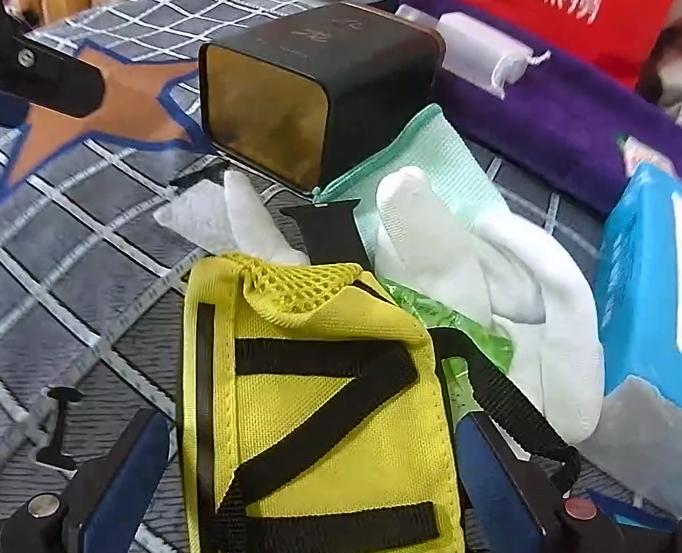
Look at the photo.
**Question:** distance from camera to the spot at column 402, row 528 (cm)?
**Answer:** Approximately 10 centimetres.

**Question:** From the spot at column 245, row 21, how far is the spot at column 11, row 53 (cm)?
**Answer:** Approximately 31 centimetres.

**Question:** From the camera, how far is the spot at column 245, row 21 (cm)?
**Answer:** Approximately 35 centimetres.

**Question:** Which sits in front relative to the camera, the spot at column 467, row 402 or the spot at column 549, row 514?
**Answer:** The spot at column 549, row 514.

